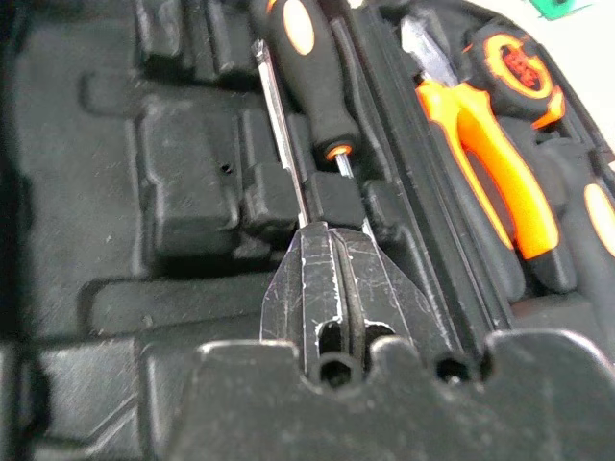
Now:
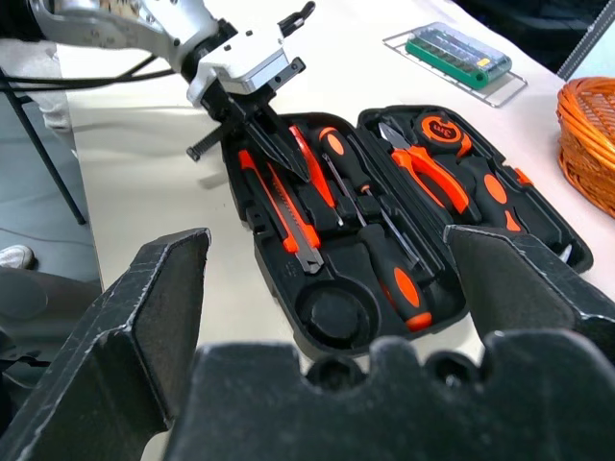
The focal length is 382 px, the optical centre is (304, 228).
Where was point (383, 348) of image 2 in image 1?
on the gripper
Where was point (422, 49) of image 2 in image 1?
out of view
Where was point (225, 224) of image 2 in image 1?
out of view
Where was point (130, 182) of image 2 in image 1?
out of view
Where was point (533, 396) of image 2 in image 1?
on the gripper
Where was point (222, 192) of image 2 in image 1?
out of view
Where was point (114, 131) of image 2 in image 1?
out of view
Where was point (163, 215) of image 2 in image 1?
out of view
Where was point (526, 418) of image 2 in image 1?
on the gripper
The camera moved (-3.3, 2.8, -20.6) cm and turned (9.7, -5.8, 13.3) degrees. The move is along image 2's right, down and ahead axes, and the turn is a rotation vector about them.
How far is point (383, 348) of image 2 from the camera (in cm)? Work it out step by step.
In image 1: it moves with the camera, so can't triangulate
Estimated depth ~ 5.1 cm
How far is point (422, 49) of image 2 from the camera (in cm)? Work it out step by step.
In image 1: out of view, so can't triangulate
Estimated depth ~ 56.1 cm
